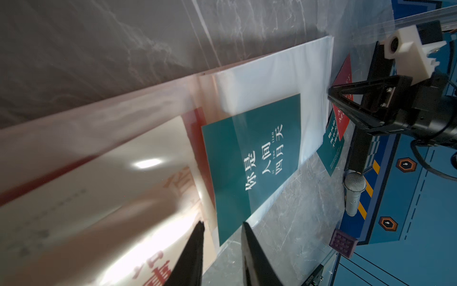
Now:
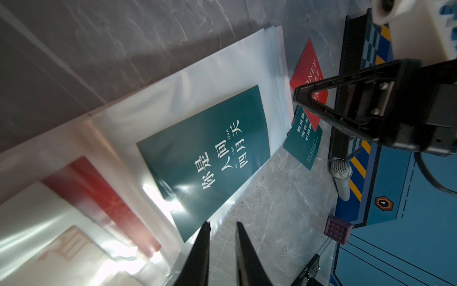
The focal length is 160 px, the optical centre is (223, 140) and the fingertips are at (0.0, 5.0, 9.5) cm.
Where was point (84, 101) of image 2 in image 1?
[208, 59]
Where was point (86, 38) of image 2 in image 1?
[221, 8]
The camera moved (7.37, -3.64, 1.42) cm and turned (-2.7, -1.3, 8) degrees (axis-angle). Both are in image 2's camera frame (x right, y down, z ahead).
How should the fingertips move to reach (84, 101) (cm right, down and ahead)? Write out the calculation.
Same point in image 1: (208, 59)
Lens distortion: small
Without the rotation = (208, 59) rotated by (2.7, 1.3, -8) degrees = (199, 52)
Shift in x = 199 - 84 = 115 px
Pixels from centre = 199 - 223 = -24 px
Depth = (focal length * move right - pixels from centre * move ahead) / shift = (160 * 7.37 - (-24) * 1.42) / 115 = (1179.2 - (-34.08)) / 115 = 1213.28 / 115 = 10.6 cm
Right of the camera: about -9.2 cm
Down from the camera: about -2.4 cm
From the fingertips = (right, down, depth) - fingertips = (-9.2, -2.4, 10.6) - (0.0, 5.0, 9.5) = (-9.2, -7.4, 1.1) cm
Between the fingers? no
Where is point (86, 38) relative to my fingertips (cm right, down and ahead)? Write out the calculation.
Same point in image 1: (221, 8)
Lens distortion: small
Without the rotation = (221, 8) rotated by (2.7, 1.3, -8) degrees = (205, -4)
Shift in x = 205 - 86 = 119 px
Pixels from centre = 205 - 223 = -18 px
Depth = (focal length * move right - pixels from centre * move ahead) / shift = (160 * 7.37 - (-18) * 1.42) / 119 = (1179.2 - (-25.56)) / 119 = 1204.76 / 119 = 10.1 cm
Right of the camera: about -8.7 cm
Down from the camera: about -6.0 cm
From the fingertips = (right, down, depth) - fingertips = (-8.7, -6.0, 10.1) - (0.0, 5.0, 9.5) = (-8.7, -11.0, 0.6) cm
Between the fingers? no
